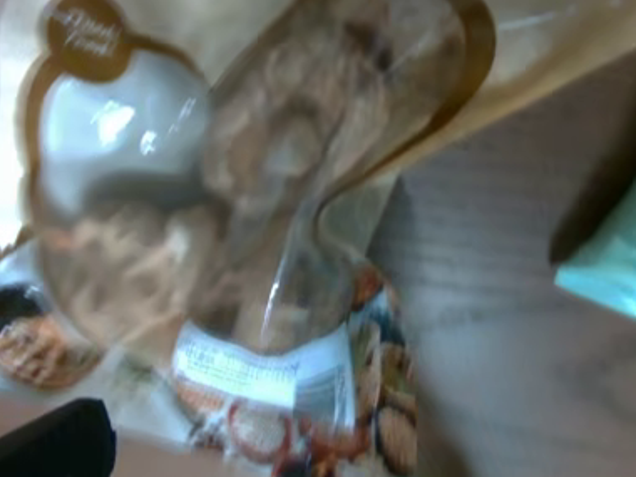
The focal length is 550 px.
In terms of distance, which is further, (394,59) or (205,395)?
(205,395)

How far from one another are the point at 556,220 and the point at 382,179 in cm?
6.0

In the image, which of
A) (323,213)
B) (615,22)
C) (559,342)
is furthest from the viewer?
(559,342)

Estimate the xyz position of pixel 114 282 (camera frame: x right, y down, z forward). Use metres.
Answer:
(-0.055, 0.012, 0.155)

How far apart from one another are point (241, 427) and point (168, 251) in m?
0.059

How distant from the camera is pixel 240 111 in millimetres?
141

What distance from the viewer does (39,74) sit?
0.489 feet

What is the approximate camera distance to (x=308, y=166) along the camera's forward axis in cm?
13.6

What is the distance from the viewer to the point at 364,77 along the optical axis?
125 millimetres

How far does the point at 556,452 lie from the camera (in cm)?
22.6

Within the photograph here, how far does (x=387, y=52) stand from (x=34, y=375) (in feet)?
0.492

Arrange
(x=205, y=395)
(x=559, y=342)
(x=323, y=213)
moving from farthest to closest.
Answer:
(x=559, y=342) > (x=205, y=395) > (x=323, y=213)

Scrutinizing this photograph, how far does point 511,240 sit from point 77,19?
141mm

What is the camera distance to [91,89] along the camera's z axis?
150 millimetres

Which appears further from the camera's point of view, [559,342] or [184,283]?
[559,342]

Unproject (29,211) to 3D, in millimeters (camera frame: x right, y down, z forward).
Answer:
(-84, -8, 168)

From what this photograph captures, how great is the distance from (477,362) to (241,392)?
9.7cm

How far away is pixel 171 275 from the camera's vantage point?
14.7 centimetres

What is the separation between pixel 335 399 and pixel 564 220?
0.094 meters

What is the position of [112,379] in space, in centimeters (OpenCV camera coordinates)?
(-6.2, 4.3, 17.2)

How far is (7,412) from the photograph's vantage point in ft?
0.731

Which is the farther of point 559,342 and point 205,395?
point 559,342

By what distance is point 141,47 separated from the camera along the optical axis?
5.74 inches
